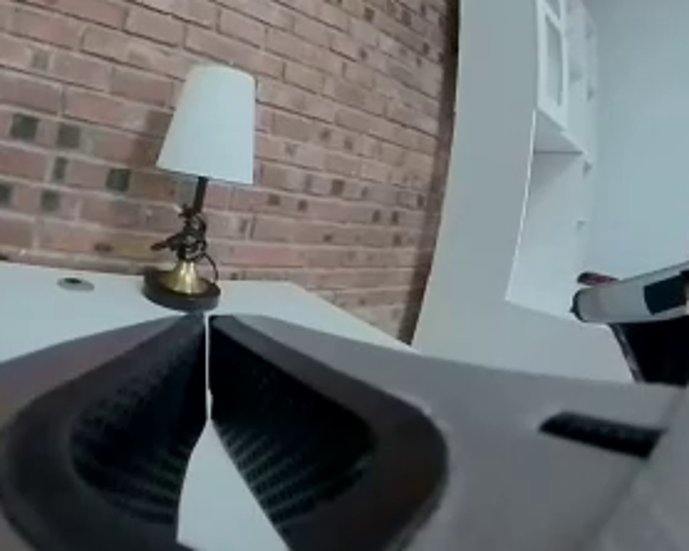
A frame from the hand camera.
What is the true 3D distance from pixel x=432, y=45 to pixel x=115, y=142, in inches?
around 40.0 inches
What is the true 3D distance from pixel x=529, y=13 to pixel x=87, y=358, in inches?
around 49.9 inches
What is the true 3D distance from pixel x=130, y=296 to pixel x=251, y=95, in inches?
around 14.6 inches
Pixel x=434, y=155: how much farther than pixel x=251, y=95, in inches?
around 27.1 inches
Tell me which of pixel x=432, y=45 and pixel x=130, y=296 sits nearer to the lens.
pixel x=130, y=296
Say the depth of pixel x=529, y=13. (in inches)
around 36.4 inches
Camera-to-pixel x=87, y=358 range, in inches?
around 2.9 inches
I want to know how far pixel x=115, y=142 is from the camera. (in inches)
around 20.3 inches
